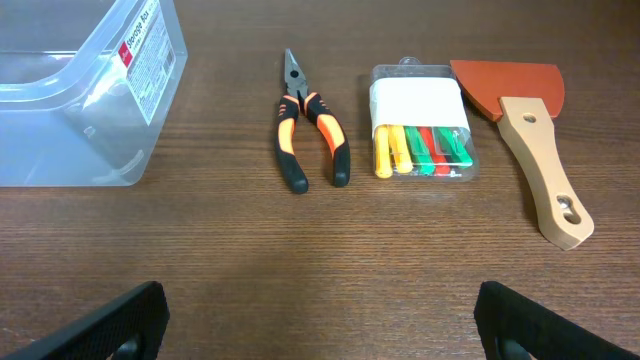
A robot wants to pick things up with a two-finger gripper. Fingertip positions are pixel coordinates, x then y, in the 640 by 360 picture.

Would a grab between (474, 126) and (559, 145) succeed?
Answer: Yes

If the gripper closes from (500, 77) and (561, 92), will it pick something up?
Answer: No

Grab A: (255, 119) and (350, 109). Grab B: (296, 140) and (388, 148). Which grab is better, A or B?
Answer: A

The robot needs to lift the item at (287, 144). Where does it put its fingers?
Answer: [[267, 115], [336, 107]]

